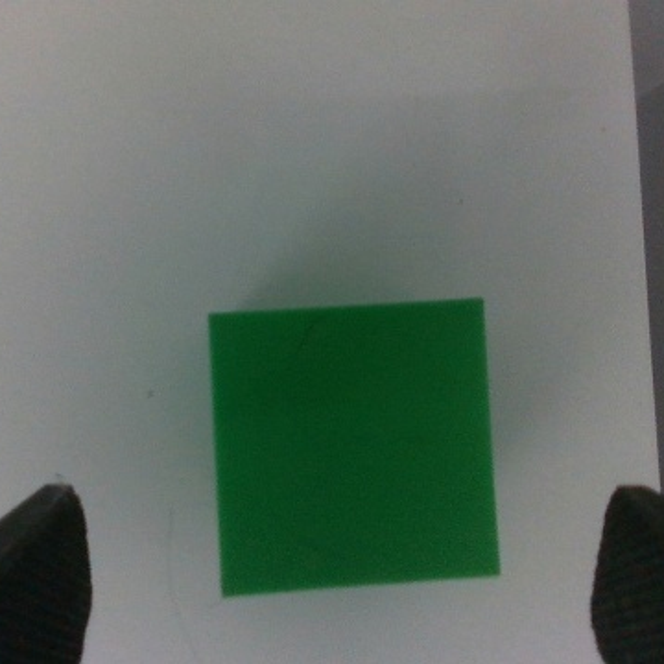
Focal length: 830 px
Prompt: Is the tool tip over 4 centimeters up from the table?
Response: Yes.

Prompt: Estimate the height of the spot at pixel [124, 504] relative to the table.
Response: Its height is 0.0 centimeters.

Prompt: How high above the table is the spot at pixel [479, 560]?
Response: It's 6.0 centimeters up.

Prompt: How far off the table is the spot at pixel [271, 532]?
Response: It's 6.1 centimeters up.

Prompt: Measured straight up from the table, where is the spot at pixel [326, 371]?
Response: Its height is 6.1 centimeters.

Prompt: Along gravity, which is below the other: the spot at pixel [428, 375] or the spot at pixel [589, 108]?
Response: It's the spot at pixel [589, 108].

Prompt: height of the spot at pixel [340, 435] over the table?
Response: It's 6.1 centimeters up.

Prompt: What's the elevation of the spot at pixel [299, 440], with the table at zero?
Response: It's 6.1 centimeters up.

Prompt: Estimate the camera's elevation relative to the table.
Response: It's 19.7 centimeters up.

